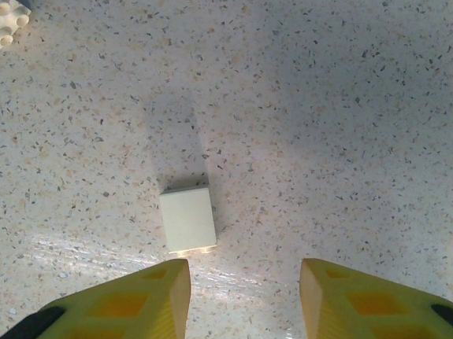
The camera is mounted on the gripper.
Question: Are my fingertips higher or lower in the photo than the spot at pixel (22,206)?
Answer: lower

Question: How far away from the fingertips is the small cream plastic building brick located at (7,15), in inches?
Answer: 7.9

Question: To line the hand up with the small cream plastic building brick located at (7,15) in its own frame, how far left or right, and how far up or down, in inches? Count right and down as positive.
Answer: [-5.4, -2.7]

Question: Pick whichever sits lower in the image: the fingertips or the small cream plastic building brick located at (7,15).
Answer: the fingertips

